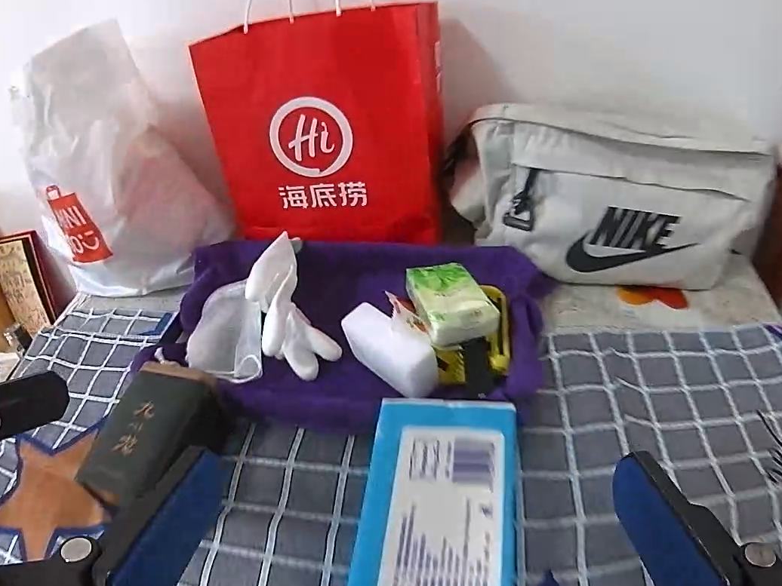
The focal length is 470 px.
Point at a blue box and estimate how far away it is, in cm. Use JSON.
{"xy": [440, 523], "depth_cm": 24.1}
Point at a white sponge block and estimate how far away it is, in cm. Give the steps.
Pixel: (391, 346)
Edges: (348, 314), (436, 383)
Size in pixels = sqrt((436 - 348)^2 + (383 - 314)^2) = 112 px
Actual size: about 9.1 cm
Depth = focal length * actual size / size in pixels = 470 * 9.1 / 112 = 38.2 cm
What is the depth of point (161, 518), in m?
0.08
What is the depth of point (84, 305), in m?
0.51
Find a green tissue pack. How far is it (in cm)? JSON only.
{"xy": [451, 297], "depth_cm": 37.2}
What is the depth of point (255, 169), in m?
0.45
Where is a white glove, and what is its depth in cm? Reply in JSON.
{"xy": [289, 320], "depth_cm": 39.1}
